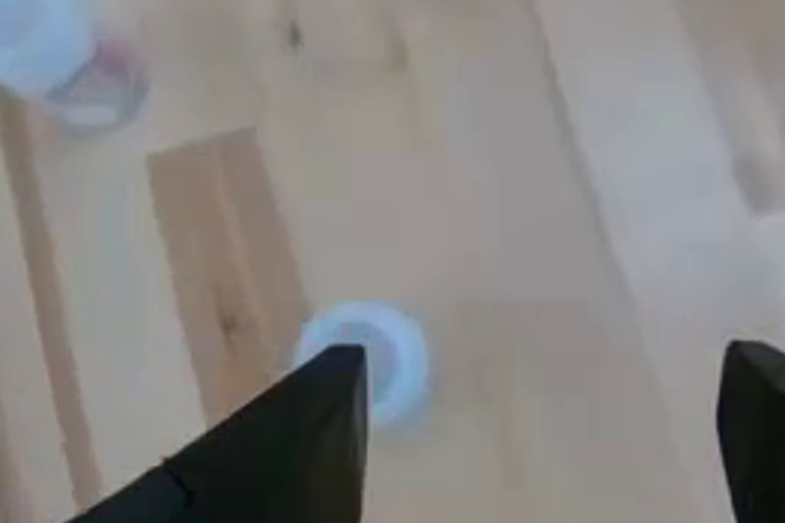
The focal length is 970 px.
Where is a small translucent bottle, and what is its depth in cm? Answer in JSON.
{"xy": [31, 37], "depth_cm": 25.6}
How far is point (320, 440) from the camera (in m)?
0.082
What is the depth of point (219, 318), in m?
0.301
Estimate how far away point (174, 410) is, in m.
0.297
